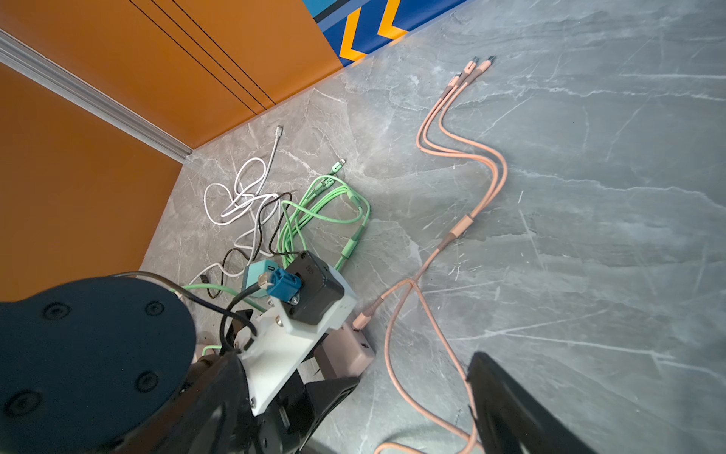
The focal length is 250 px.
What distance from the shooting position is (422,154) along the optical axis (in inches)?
11.92

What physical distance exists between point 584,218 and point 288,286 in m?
0.225

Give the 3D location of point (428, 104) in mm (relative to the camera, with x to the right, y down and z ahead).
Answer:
(95, -137, 327)

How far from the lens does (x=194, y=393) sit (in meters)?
0.073

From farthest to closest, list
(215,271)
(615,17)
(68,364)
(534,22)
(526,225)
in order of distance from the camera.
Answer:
(215,271), (534,22), (615,17), (526,225), (68,364)

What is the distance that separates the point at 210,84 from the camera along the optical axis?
1.938ft

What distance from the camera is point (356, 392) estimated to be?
241 mm

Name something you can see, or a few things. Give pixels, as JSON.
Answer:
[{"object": "pink cable", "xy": [462, 226]}]

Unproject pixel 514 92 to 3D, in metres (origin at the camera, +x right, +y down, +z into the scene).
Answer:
(0.169, -0.125, 0.268)

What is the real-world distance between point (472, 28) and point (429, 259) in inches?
11.70

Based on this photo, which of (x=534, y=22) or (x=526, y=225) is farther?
(x=534, y=22)

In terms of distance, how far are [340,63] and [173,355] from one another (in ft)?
1.742

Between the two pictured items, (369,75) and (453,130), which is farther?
(369,75)

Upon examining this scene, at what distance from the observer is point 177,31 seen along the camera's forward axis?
19.39 inches

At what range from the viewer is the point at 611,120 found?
0.211 metres

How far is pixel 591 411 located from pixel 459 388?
3.06 inches

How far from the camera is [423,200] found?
0.279 m

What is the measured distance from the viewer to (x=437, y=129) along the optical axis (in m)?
0.304
